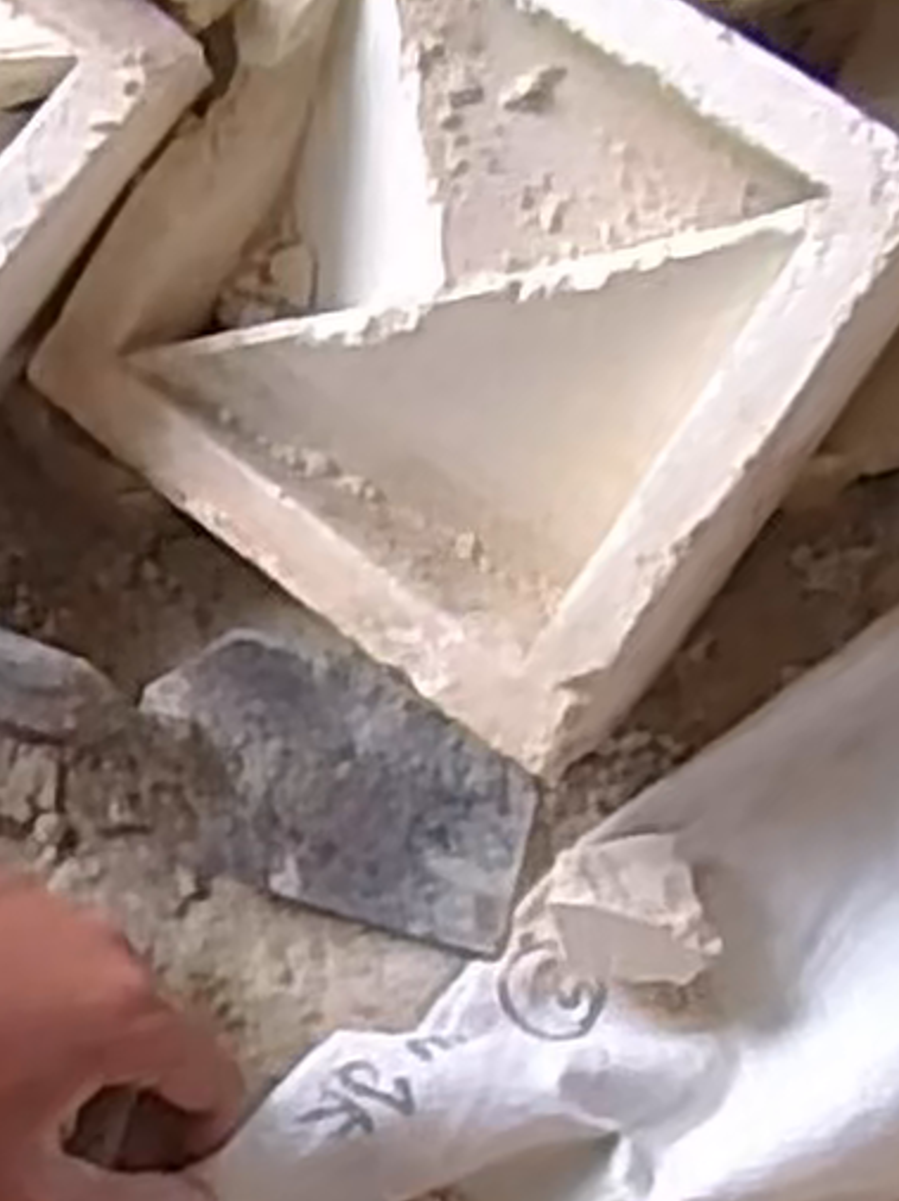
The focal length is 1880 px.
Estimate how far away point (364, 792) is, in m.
0.564
